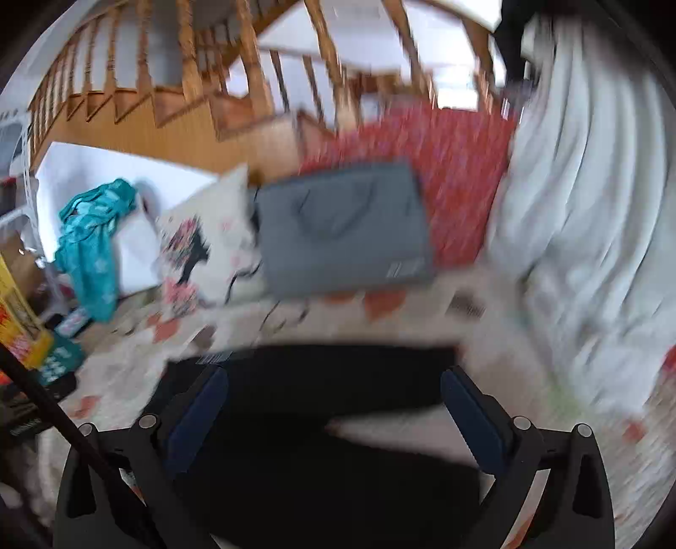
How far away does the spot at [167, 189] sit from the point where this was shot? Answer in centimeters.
Approx. 72.2 cm.

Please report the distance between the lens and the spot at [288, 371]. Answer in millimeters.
Approx. 403 mm.

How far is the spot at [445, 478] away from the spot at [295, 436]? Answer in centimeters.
Approx. 19.7 cm.

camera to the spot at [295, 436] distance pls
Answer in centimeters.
Approx. 30.0 cm.

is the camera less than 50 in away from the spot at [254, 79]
Yes.

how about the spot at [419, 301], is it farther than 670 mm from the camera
No.

